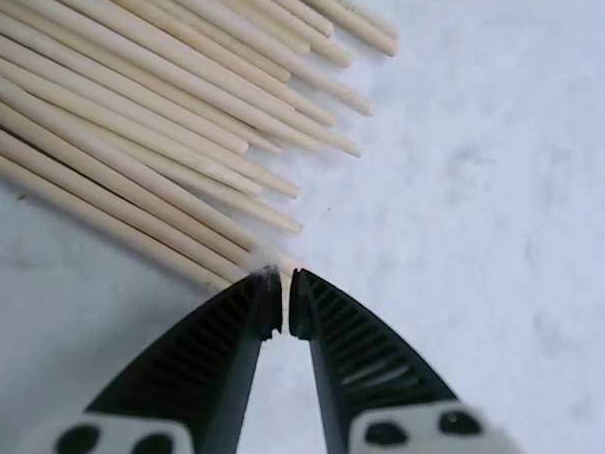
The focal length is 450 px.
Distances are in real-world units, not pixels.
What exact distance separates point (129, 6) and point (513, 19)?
0.155 m

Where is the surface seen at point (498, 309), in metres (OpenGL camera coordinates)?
(0.076, -0.032, -0.174)

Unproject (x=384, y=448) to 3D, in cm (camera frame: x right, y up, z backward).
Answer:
(1.3, -3.6, -7.3)

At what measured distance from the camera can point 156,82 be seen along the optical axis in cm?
14.5

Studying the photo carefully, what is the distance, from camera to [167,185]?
0.142m

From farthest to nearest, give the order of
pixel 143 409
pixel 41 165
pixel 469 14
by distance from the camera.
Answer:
pixel 469 14
pixel 41 165
pixel 143 409

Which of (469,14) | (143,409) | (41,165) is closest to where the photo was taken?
(143,409)

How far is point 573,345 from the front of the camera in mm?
182

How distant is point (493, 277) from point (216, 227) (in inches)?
4.25

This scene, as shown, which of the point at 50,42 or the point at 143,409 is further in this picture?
the point at 50,42

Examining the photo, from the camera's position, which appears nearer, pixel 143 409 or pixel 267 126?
pixel 143 409

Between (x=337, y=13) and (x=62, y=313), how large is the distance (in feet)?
0.440

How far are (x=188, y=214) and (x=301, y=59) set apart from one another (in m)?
0.066

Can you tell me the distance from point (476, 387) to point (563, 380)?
4.1cm

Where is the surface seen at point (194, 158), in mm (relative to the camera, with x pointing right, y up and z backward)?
(-34, 22, -145)

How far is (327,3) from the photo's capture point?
0.535ft

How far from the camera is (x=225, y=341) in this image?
0.346 ft

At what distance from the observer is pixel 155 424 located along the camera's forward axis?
0.077 meters

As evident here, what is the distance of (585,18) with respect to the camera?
207mm

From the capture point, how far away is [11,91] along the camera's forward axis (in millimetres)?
133

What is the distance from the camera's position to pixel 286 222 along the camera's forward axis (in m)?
0.153

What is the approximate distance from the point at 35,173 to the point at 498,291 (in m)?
0.164
